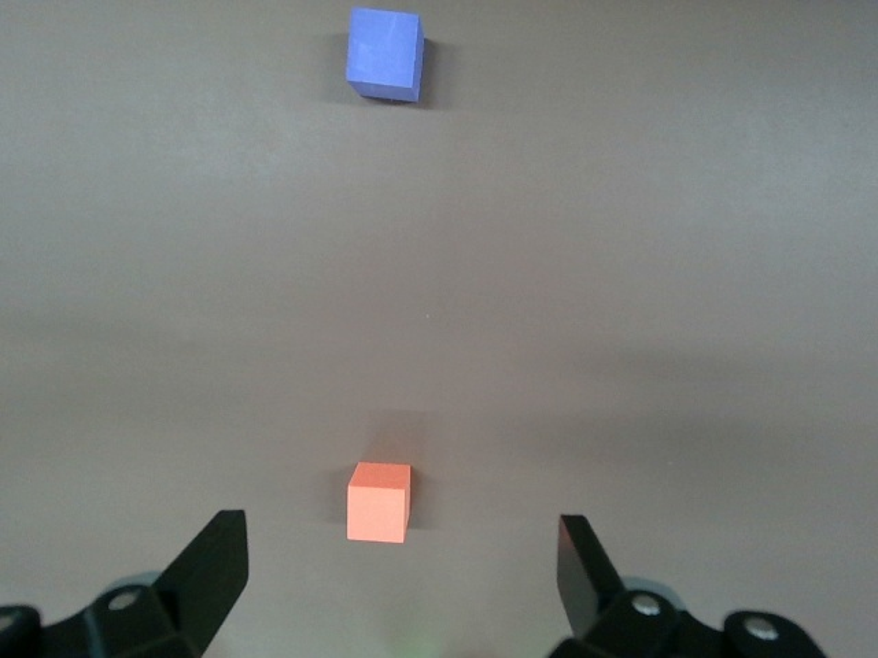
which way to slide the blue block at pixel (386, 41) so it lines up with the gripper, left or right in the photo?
right
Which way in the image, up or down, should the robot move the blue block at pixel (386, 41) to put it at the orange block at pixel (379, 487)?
down
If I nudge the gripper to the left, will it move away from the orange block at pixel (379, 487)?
no
